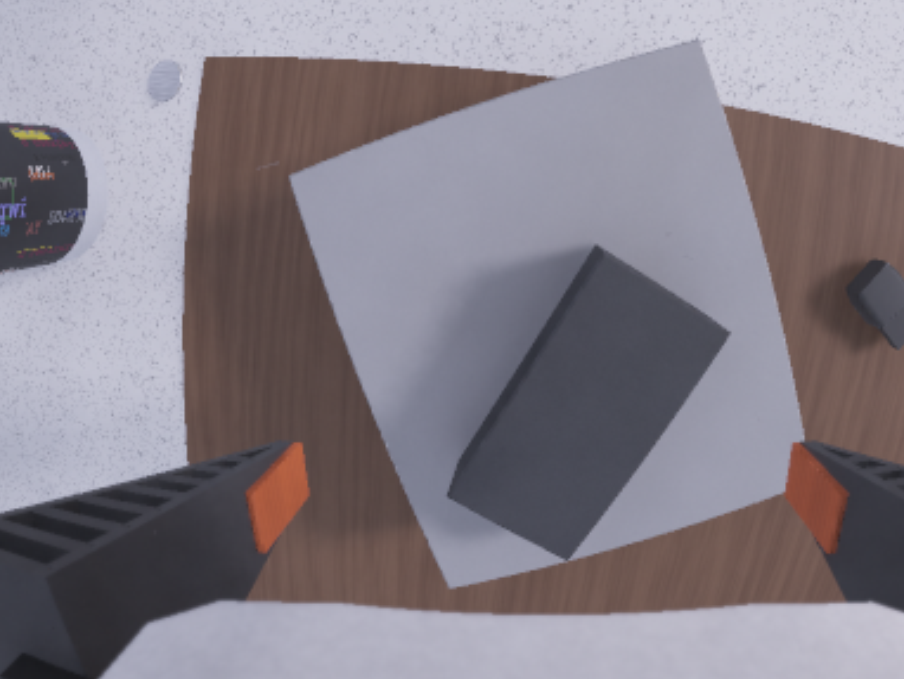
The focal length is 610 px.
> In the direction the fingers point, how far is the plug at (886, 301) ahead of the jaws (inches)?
4.4 in
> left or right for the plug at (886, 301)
right
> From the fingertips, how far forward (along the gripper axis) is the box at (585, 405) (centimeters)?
4.5 cm
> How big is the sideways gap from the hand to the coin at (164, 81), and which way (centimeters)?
left 16.6 cm
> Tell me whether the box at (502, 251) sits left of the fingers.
yes
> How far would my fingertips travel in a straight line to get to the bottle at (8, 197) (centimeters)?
22.0 cm
